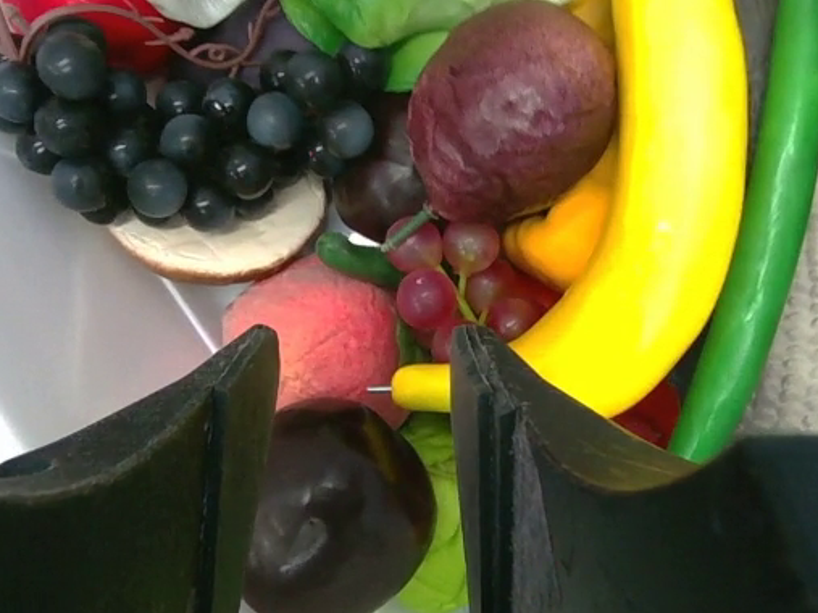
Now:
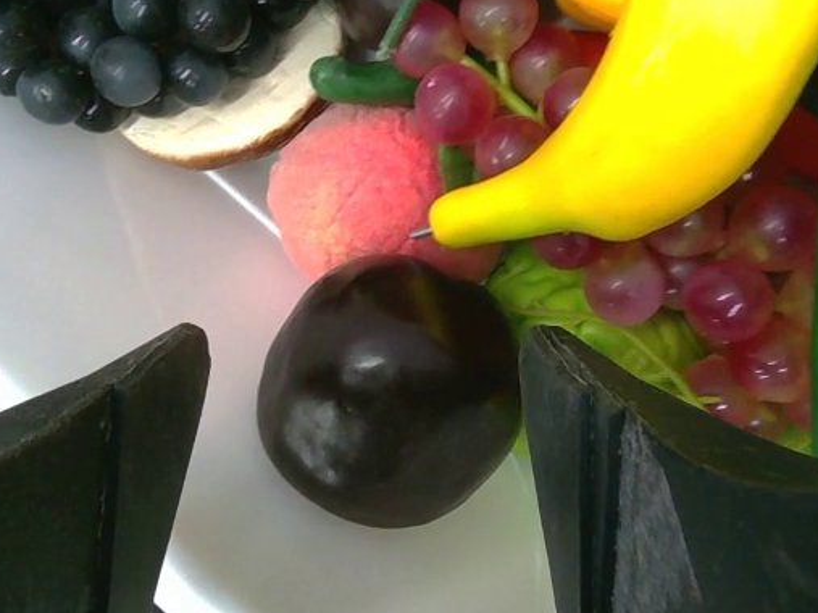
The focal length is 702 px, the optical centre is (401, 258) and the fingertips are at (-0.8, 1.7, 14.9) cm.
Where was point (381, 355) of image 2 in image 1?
[343, 481]
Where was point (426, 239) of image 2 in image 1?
[381, 395]
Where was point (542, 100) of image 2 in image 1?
[486, 313]
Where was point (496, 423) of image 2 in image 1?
[412, 551]
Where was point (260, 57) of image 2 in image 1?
[260, 207]
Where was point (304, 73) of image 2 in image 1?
[292, 230]
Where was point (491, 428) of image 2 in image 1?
[408, 555]
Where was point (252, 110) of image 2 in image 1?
[240, 246]
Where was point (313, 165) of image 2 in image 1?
[294, 310]
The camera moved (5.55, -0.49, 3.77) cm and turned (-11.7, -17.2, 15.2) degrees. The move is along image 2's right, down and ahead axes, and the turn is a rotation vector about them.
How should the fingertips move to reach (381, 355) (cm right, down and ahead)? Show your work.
Match in image 1: (343, 481)
Lens distortion: small
Without the rotation = (343, 481) rotated by (11.7, 17.2, -15.2) degrees = (594, 315)
Disparity in x = 594 - 381 = 213 px
Pixels from centre = 594 - 401 = 193 px
Depth = (focal length × move right - pixels from centre × move ahead) / disparity = (702 × 5.55 - 193 × 3.77) / 213 = (3896.1 - 727.61) / 213 = 3168.49 / 213 = 14.9 cm
Right of the camera = (x - centre x) × depth / focal length = (381 - 401) × 14.9 / 702 = -0.4 cm
Down from the camera = (y - centre y) × depth / focal length = (355 - 258) × 14.9 / 702 = 2.1 cm
Offset = (right, down, depth) - fingertips = (-0.4, 2.1, 14.9) - (-0.8, 1.7, 14.9) = (0.4, 0.4, 0.0) cm
Would the fingertips close on that exact spot? yes
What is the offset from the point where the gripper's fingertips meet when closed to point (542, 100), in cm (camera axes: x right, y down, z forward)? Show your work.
Match in image 1: (486, 313)
Lens distortion: small
Without the rotation = (486, 313) rotated by (11.7, 17.2, -15.2) degrees = (708, 111)
Disparity in x = 708 - 542 = 166 px
Pixels from centre = 708 - 401 = 307 px
Depth = (focal length × move right - pixels from centre × move ahead) / disparity = (702 × 5.55 - 307 × 3.77) / 166 = (3896.1 - 1157.39) / 166 = 2738.71 / 166 = 16.5 cm
Right of the camera = (x - centre x) × depth / focal length = (542 - 401) × 16.5 / 702 = 3.3 cm
Down from the camera = (y - centre y) × depth / focal length = (100 - 258) × 16.5 / 702 = -3.7 cm
Offset = (right, down, depth) - fingertips = (3.3, -3.7, 16.5) - (-0.8, 1.7, 14.9) = (4.1, -5.4, 1.6) cm
Would the fingertips close on that exact spot? no
